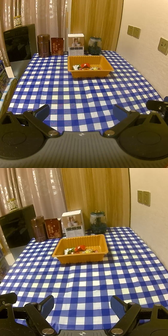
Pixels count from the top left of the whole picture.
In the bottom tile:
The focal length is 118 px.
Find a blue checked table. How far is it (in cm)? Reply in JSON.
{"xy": [90, 278], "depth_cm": 50.0}
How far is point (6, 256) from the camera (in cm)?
150.6
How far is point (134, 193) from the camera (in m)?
0.678
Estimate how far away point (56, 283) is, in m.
0.504
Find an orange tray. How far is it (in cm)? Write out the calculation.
Pixel: (103, 241)
Endpoints: (53, 252), (107, 247)
Apparent size = sqrt((107 - 53)**2 + (252 - 247)**2) = 54 px
Actual size ~ 27.4 cm
Distance = focal length * actual size / apparent size = 118 * 27.4 / 54 = 59.9 cm
